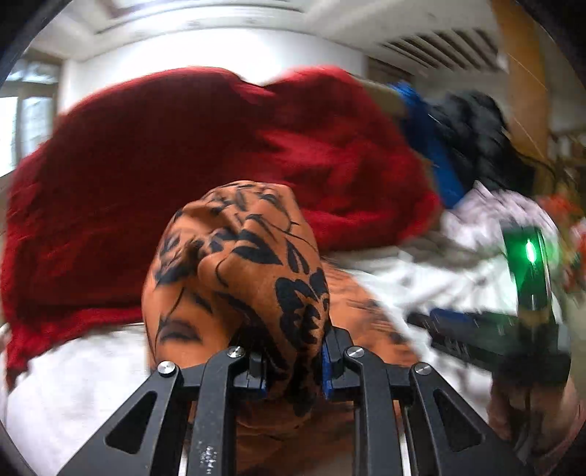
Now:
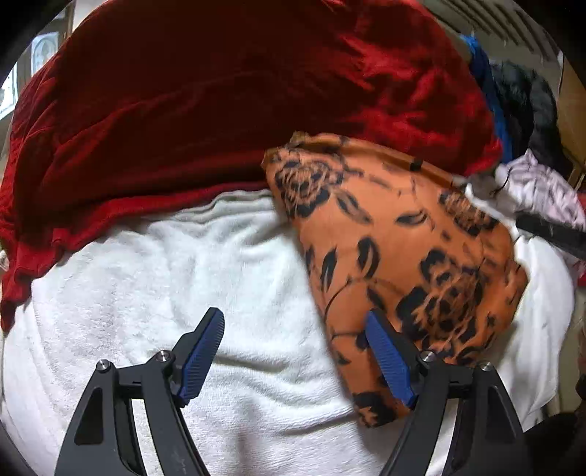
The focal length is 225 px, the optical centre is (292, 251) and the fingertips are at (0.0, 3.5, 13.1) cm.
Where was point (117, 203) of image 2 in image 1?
[90, 312]
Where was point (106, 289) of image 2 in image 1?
[86, 376]
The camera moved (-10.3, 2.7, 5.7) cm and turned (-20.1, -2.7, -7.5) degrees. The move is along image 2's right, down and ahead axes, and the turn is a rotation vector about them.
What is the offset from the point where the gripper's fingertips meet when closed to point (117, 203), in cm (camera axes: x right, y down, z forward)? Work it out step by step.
In image 1: (90, 312)
Lens distortion: too large to triangulate
Depth ≈ 22.7 cm
Right of the camera ≈ -23.3 cm
Down from the camera ≈ -6.5 cm
From the fingertips = (right, down, depth) - fingertips = (-23.3, -6.5, 22.7) - (0.0, 3.5, 13.1) = (-23.3, -10.0, 9.6) cm
Between the fingers? no
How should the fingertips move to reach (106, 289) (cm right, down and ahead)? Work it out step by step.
In image 1: (86, 376)
Lens distortion: too large to triangulate
Depth ≈ 17.7 cm
Right of the camera ≈ -20.0 cm
Down from the camera ≈ 4.0 cm
From the fingertips = (right, down, depth) - fingertips = (-20.0, 4.0, 17.7) - (0.0, 3.5, 13.1) = (-20.0, 0.5, 4.6) cm
Between the fingers? no
